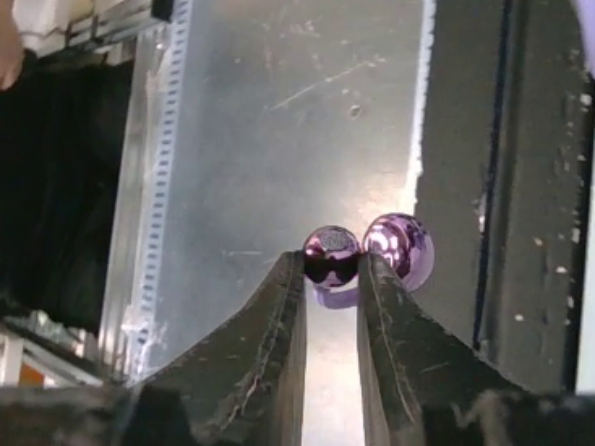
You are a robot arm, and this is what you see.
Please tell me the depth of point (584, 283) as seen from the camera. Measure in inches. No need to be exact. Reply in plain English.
Looks like 15 inches.
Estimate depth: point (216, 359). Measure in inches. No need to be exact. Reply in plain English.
Somewhere near 4 inches.
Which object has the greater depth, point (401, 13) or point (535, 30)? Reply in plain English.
It's point (401, 13).
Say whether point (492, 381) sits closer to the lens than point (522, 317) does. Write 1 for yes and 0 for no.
1
